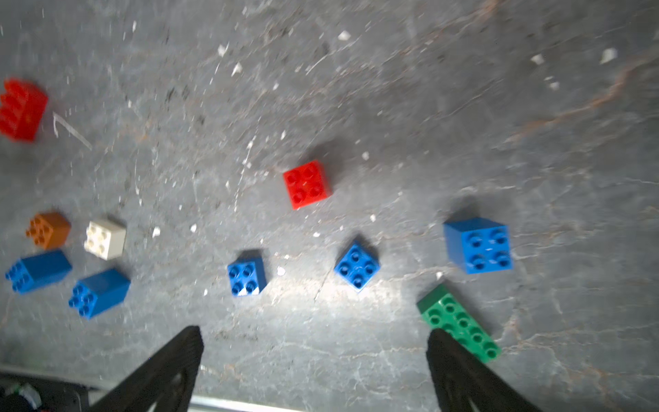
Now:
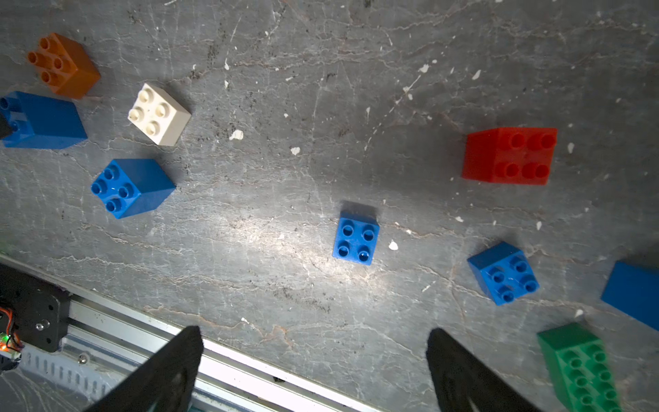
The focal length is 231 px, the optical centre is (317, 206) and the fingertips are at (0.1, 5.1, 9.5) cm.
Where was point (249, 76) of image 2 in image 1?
[151, 192]
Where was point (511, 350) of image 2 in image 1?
[404, 325]
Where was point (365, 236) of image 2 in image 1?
[244, 273]
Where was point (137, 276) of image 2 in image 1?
[124, 358]
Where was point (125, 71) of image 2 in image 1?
[83, 217]
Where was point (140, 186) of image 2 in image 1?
[98, 292]
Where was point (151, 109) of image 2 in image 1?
[96, 238]
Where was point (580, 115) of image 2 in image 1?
[361, 132]
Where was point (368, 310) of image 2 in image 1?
[283, 329]
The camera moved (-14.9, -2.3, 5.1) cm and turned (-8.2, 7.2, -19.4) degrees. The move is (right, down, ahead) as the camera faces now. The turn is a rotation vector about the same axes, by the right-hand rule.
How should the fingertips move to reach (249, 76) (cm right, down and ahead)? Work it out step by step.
In image 1: (151, 192)
Lens distortion: small
With the camera's turn undone = (151, 192) rotated by (8.2, -7.2, 19.4) degrees = (118, 87)
Shift in x = 118 - 249 = -131 px
Pixels from centre = 118 - 317 = -199 px
Depth = (focal length · move right - pixels from centre · move ahead) / shift = (231 · (-14.9) - (-199) · 5.1) / (-131) = (-3441.9 - (-1014.9)) / (-131) = -2427 / (-131) = 18.5 cm
Right of the camera ≈ -5.5 cm
Down from the camera ≈ -9.7 cm
From the fingertips = (right, down, depth) - fingertips = (-5.5, -9.7, 18.5) - (0.1, 5.1, 9.5) = (-5.6, -14.8, 9.0) cm
Between the fingers? no
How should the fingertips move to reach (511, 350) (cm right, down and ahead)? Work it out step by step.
In image 1: (404, 325)
Lens distortion: small
With the camera's turn undone = (404, 325) rotated by (8.2, -7.2, 19.4) degrees = (334, 299)
Shift in x = 334 - 511 = -177 px
Pixels from centre = 334 - 317 = 17 px
Depth = (focal length · move right - pixels from centre · move ahead) / shift = (231 · (-14.9) - 17 · 5.1) / (-177) = (-3441.9 - 86.7) / (-177) = -3528.6 / (-177) = 19.9 cm
Right of the camera ≈ 16.8 cm
Down from the camera ≈ 11.6 cm
From the fingertips = (right, down, depth) - fingertips = (16.8, 11.6, 19.9) - (0.1, 5.1, 9.5) = (16.7, 6.5, 10.4) cm
Between the fingers? no
